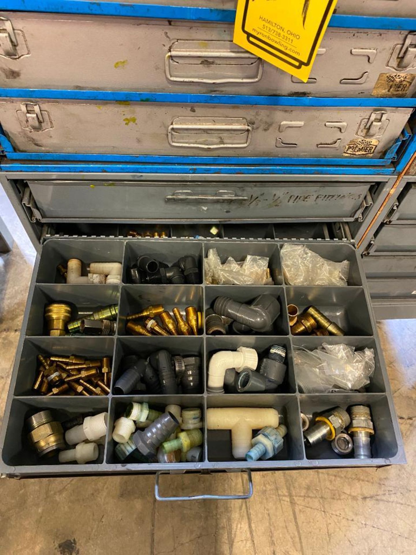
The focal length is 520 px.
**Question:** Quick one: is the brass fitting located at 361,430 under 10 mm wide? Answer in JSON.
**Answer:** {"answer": false}

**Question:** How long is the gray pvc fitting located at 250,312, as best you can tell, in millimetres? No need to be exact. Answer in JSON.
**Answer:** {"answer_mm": 83}

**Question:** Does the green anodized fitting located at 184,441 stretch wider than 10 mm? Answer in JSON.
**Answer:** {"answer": true}

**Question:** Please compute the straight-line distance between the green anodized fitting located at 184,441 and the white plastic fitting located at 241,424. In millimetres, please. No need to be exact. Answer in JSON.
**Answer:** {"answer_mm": 72}

